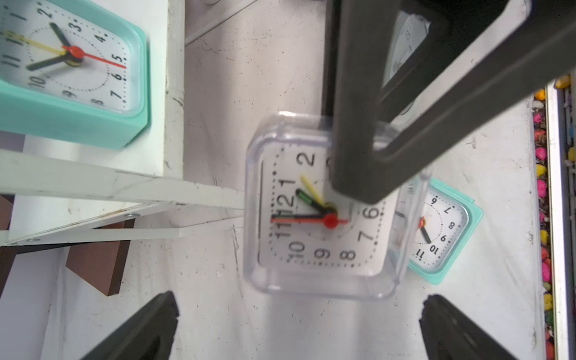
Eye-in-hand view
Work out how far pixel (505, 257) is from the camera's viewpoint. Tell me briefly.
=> 17.6 cm.
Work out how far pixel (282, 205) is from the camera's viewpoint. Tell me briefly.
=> 8.2 cm.
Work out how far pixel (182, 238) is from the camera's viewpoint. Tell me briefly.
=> 35.9 cm.
